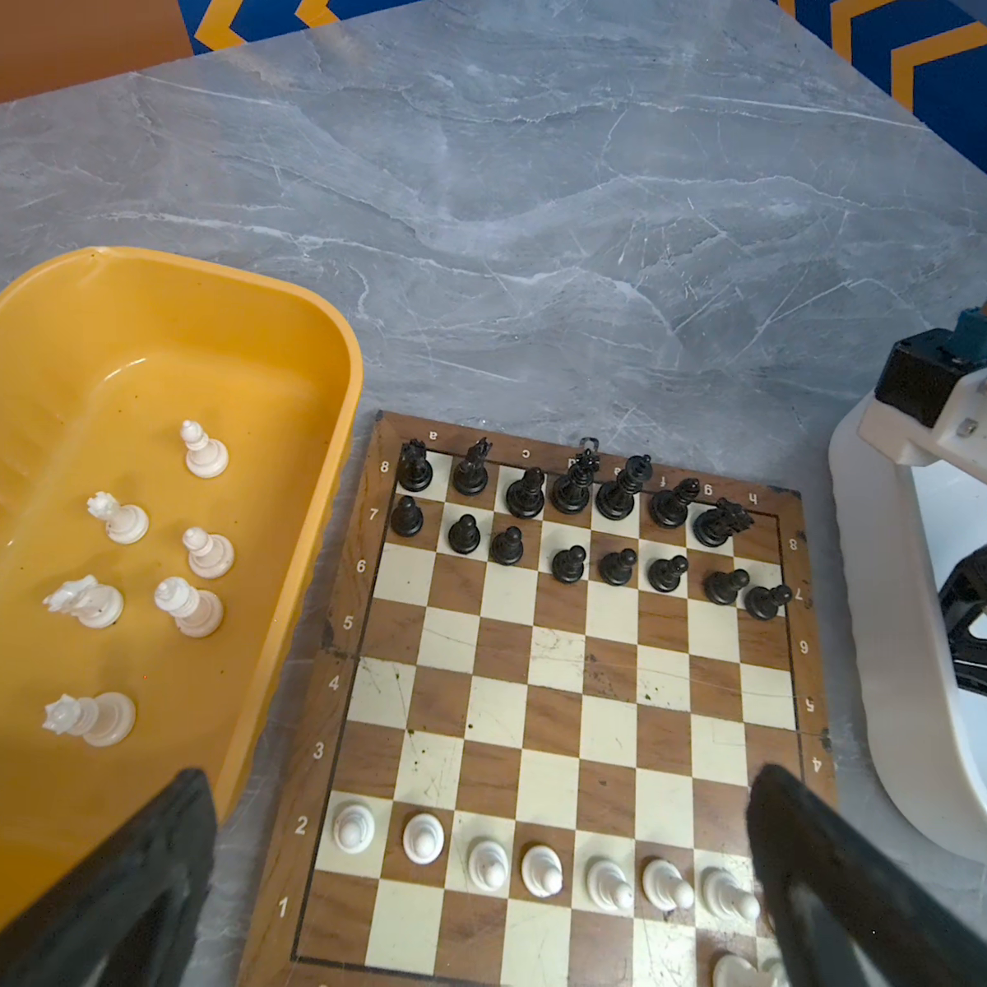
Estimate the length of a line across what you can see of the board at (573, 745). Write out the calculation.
Actual span: about 23.8 cm
Edges: (307, 696), (835, 795)
Span in pixels = sqrt((835 - 307)^2 + (795 - 696)^2) = 537 px
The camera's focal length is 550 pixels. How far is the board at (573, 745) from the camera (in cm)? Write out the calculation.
Distance from the camera = focal length * actual span / span in pixels = 550 * 23.8 / 537 = 24.4 cm
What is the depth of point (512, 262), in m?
0.375
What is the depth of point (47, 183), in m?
0.358
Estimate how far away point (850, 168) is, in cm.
46.2
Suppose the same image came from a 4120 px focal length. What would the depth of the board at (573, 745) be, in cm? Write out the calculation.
Distance from the camera = focal length * actual span / span in pixels = 4120 * 23.8 / 537 = 182.6 cm
